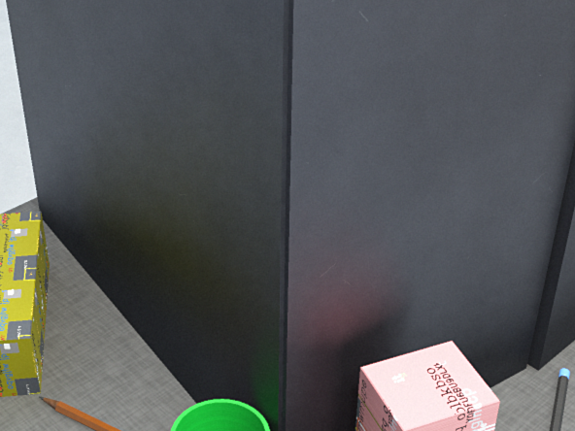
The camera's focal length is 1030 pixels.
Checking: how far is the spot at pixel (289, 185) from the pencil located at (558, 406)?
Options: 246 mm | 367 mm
367 mm

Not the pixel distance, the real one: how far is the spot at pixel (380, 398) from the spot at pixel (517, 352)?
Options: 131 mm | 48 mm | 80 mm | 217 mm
217 mm

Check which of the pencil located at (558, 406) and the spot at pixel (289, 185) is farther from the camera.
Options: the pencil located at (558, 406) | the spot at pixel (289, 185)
the pencil located at (558, 406)

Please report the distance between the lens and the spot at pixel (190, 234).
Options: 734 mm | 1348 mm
734 mm

